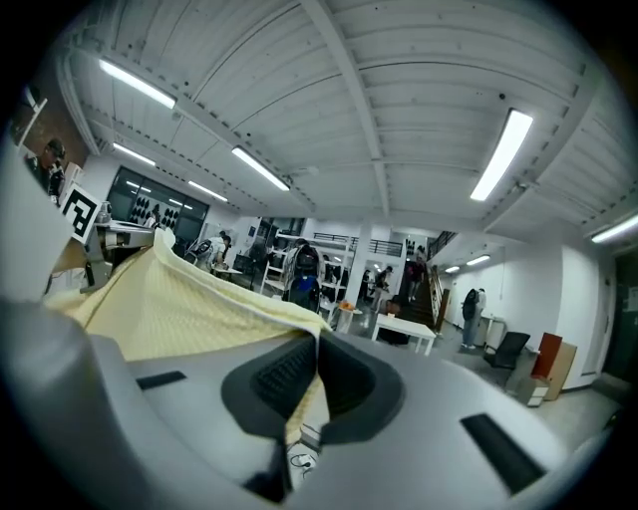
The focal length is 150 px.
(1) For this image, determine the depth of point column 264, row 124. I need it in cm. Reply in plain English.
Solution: Point column 264, row 124 is at a depth of 154 cm.
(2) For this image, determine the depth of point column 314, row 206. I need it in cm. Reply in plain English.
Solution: Point column 314, row 206 is at a depth of 395 cm.
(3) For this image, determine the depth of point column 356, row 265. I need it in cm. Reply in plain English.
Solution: Point column 356, row 265 is at a depth of 318 cm.
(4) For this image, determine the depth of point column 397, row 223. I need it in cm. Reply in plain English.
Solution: Point column 397, row 223 is at a depth of 297 cm.
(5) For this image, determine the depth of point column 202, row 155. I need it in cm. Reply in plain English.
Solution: Point column 202, row 155 is at a depth of 231 cm.
